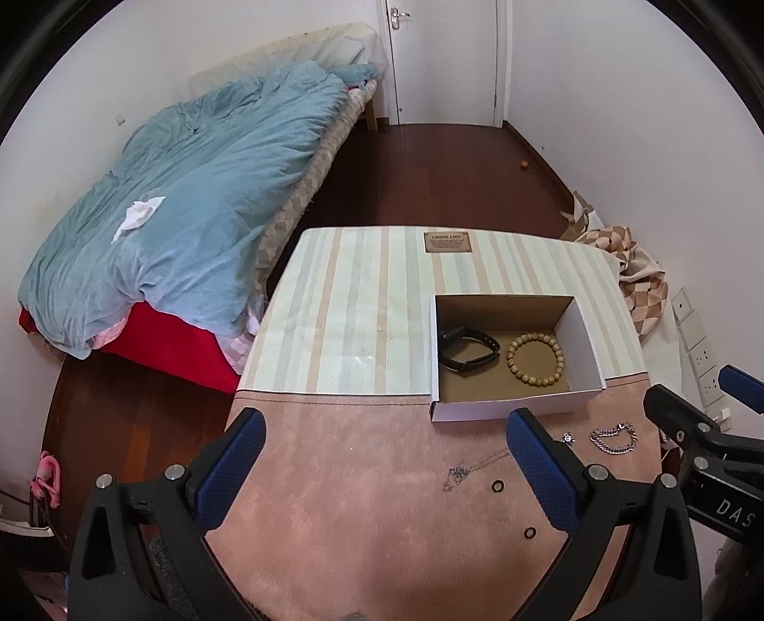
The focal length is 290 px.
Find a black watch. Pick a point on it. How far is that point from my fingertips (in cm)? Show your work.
Where the fingertips would meet: pixel (383, 400), depth ~ 13.1 cm
Black watch: pixel (449, 337), depth ~ 32.1 cm
Ahead = object depth - fingertip depth = 32.1 - 13.1 = 19.0 cm
Right of the fingertips ~ 7.3 cm
Down from the fingertips ~ -2.0 cm
Total distance = sqrt(ahead**2 + right**2 + down**2) = sqrt(19.0**2 + 7.3**2 + (-2.0)**2) = 20.5 cm
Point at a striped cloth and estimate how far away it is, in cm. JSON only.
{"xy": [346, 326], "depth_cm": 38.3}
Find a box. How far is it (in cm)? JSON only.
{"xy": [486, 393], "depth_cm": 31.3}
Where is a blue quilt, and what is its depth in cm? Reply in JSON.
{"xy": [227, 156], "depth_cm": 46.1}
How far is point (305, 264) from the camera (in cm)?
45.7
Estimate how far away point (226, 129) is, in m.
0.792
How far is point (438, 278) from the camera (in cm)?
41.5
